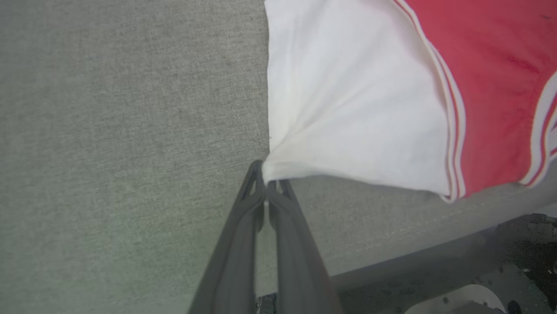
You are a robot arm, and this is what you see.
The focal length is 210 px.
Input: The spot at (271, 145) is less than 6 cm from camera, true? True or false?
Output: False.
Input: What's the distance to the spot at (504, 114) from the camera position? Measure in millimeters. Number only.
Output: 127
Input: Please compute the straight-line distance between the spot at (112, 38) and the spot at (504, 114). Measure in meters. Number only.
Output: 0.253
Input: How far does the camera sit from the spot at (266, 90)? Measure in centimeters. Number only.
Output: 12.5
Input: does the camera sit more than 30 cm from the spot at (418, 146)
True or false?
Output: False.
